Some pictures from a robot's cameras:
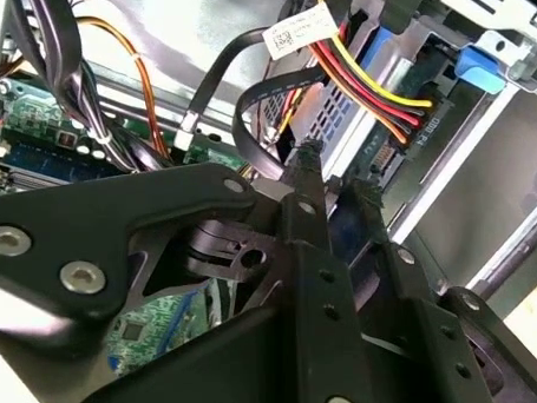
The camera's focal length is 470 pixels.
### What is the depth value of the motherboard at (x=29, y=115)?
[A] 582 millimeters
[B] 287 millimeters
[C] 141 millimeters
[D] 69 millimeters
B

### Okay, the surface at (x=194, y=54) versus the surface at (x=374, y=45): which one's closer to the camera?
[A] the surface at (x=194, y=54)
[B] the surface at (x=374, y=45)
B

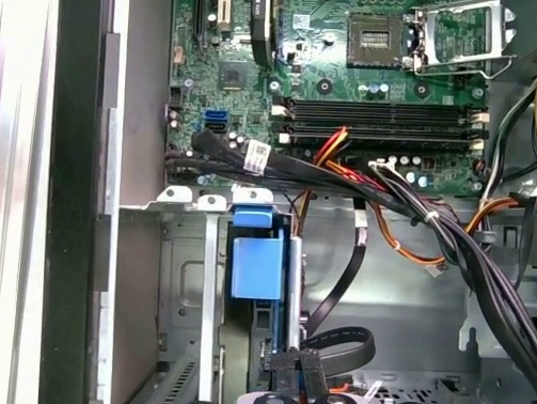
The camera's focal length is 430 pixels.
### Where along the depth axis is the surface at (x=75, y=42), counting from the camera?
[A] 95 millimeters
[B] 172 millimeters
B

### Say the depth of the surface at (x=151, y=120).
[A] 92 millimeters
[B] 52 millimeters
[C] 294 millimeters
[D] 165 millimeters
C

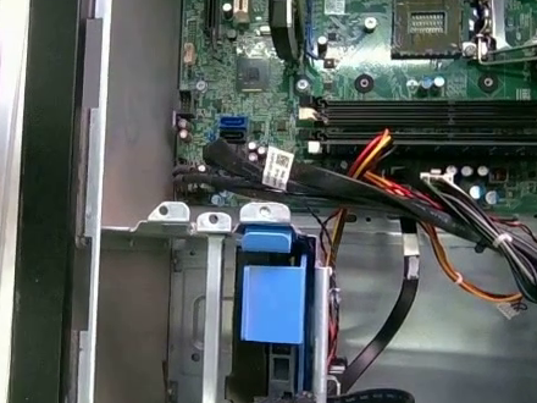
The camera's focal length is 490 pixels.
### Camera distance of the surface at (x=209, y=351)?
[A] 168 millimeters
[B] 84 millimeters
A

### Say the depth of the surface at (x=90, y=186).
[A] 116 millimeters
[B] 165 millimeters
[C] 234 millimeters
B

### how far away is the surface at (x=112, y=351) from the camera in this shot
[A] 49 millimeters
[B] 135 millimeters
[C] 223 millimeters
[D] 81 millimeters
C

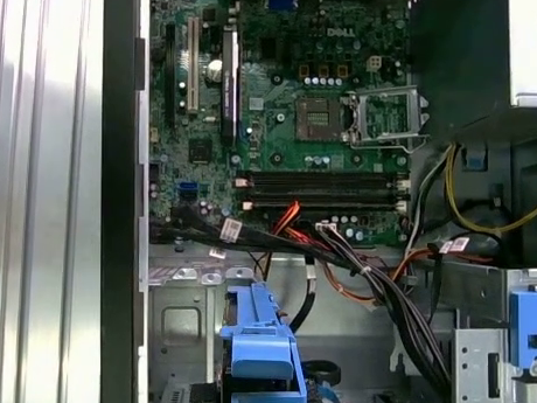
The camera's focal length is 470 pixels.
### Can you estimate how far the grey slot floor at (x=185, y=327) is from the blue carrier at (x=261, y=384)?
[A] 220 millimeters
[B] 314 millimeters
B

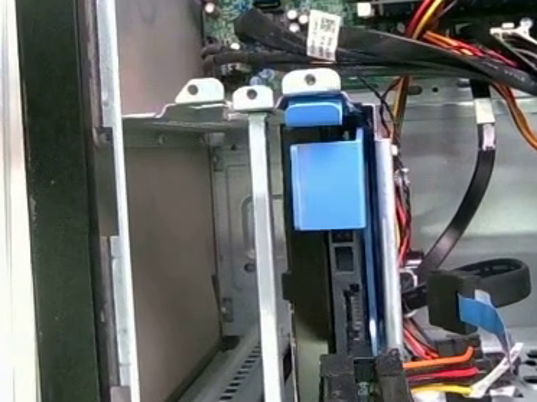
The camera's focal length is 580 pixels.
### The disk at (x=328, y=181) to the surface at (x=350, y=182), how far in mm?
6 millimeters.

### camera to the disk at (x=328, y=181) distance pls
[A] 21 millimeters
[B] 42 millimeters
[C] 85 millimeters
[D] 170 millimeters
D

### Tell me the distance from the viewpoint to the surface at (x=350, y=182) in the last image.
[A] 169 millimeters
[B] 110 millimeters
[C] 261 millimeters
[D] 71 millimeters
A

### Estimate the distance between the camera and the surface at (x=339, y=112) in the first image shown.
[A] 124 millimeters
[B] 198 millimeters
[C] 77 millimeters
B

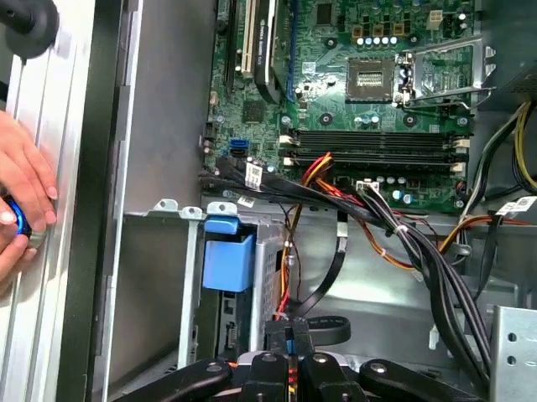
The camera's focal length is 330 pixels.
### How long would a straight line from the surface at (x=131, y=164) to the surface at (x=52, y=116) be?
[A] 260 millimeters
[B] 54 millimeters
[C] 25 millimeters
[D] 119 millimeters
A

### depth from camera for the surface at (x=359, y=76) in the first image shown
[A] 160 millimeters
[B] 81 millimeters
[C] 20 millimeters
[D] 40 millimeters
A

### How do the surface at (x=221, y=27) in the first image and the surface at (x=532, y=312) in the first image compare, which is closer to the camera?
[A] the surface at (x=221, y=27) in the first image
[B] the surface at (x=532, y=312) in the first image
A

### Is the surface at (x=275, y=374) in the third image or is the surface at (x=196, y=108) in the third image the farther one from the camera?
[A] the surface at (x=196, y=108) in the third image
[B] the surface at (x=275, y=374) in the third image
A

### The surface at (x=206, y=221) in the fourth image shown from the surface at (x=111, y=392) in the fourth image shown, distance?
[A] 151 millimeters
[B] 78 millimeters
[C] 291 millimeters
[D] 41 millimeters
A

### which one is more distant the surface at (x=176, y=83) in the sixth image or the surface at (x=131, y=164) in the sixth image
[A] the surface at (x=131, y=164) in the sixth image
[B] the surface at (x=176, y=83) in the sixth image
B

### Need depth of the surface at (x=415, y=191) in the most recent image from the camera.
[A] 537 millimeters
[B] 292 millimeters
B

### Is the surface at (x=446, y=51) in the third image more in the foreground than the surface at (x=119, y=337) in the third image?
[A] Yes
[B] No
B

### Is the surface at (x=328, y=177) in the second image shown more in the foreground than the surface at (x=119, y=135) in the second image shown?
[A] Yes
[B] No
B

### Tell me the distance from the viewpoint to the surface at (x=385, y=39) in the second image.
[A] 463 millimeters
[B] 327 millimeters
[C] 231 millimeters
B

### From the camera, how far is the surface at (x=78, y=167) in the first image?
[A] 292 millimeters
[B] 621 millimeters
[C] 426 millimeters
A

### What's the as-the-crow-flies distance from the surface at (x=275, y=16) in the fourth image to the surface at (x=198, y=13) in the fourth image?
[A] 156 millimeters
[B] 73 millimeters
B

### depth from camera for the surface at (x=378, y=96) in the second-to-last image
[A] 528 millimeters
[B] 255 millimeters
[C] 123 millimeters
B

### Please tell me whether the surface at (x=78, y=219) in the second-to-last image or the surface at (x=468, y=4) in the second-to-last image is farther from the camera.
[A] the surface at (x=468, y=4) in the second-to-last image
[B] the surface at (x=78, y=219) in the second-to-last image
A

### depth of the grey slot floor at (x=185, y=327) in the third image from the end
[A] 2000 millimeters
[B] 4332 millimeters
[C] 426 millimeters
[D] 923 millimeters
C

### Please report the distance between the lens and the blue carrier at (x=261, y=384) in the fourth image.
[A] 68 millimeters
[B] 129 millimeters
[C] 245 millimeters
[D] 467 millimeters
B

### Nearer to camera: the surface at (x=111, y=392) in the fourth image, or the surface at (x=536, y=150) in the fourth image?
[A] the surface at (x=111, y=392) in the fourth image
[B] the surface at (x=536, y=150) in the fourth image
A

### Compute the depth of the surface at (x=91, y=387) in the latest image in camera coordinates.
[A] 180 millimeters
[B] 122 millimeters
A

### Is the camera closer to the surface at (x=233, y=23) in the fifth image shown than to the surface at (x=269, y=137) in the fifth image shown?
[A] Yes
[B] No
B

